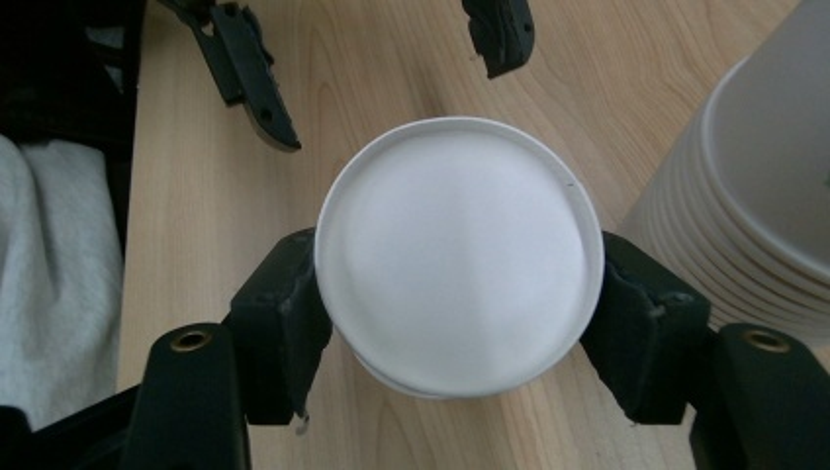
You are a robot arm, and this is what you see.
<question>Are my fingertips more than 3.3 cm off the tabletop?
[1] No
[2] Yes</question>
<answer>2</answer>
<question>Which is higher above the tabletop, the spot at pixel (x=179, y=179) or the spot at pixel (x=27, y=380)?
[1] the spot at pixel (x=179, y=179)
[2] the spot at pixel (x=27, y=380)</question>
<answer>2</answer>
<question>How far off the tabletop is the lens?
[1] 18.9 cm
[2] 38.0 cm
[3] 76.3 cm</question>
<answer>1</answer>
